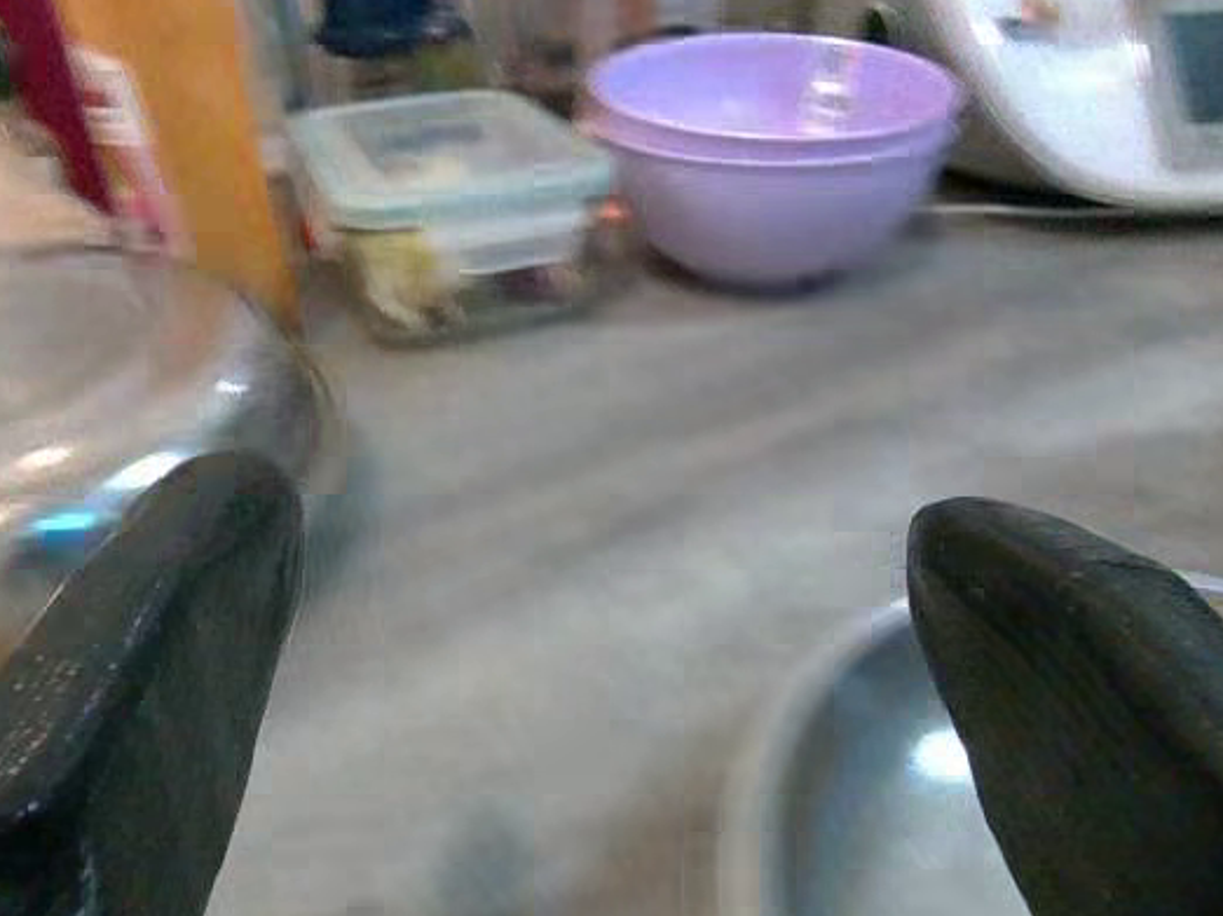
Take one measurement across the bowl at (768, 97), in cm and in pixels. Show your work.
Actual span ≈ 14.3 cm
Endpoints: (586, 97), (964, 97)
Span in the image = 964 − 586 = 378 px
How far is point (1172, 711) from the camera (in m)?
0.062
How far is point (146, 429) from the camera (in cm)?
21.2
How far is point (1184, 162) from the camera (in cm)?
39.2
